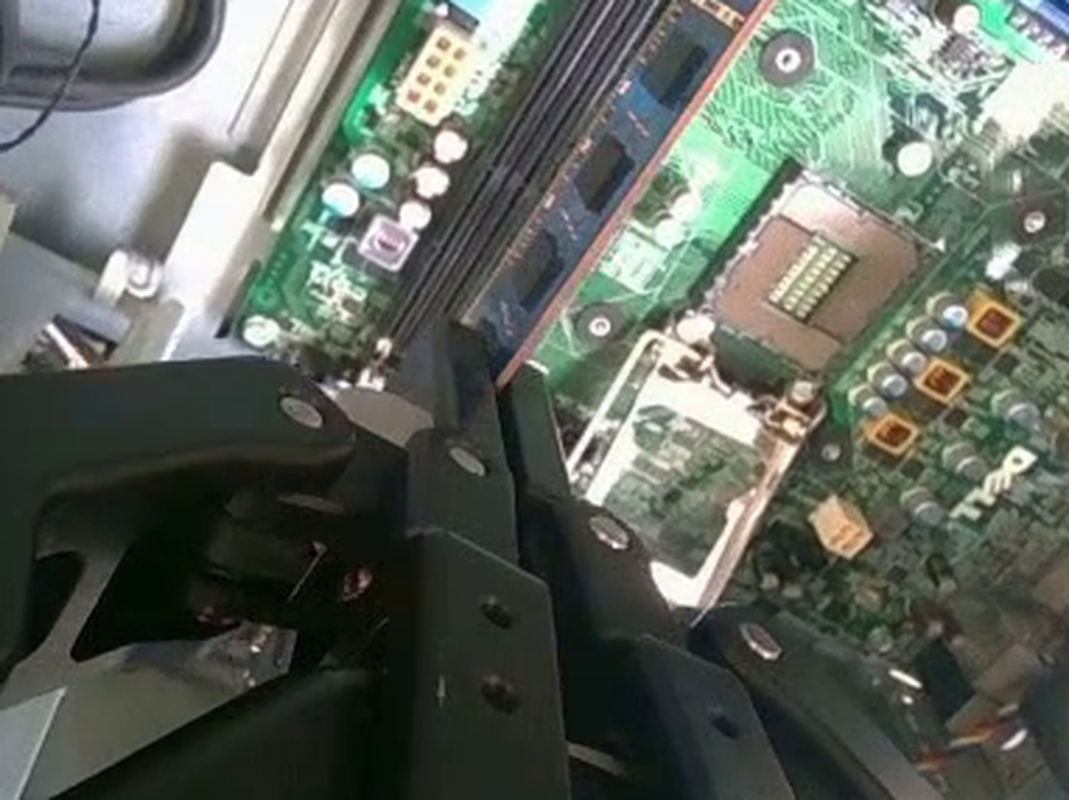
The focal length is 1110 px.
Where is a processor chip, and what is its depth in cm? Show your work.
Position in the image: (821, 261)
Endpoints: (763, 346), (863, 211)
Apparent span = sqrt((863 - 763)^2 + (346 - 211)^2) = 168 px
Real span: about 3.9 cm
Depth = focal length * real span / apparent span = 1110 * 3.9 / 168 = 25.8 cm
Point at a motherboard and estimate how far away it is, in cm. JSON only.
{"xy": [871, 132], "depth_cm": 25.2}
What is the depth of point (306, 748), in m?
0.079
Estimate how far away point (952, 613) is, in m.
0.320
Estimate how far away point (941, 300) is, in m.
0.269
